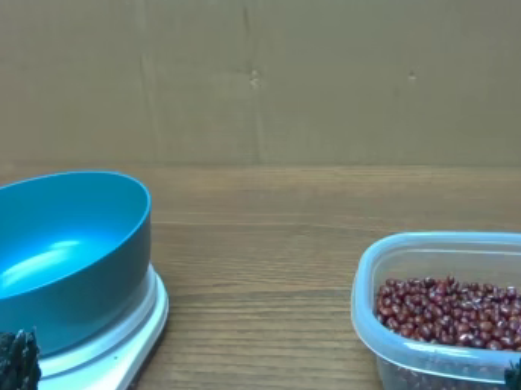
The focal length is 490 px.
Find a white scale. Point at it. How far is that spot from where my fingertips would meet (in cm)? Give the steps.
Where the fingertips would meet: at (280, 359), depth ≈ 9.5 cm
White scale: at (91, 371), depth ≈ 31.5 cm
Ahead = object depth − fingertip depth = 31.5 − 9.5 = 22.0 cm
Right of the fingertips ≈ -12.1 cm
Down from the fingertips ≈ 8.9 cm
Straight-line distance = √(ahead² + right² + down²) = √(22.0² + (-12.1)² + 8.9²) = 26.6 cm
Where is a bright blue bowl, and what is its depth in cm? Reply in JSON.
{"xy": [28, 261], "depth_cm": 39.4}
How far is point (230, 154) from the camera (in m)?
0.662
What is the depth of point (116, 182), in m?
0.393
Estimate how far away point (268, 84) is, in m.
0.613
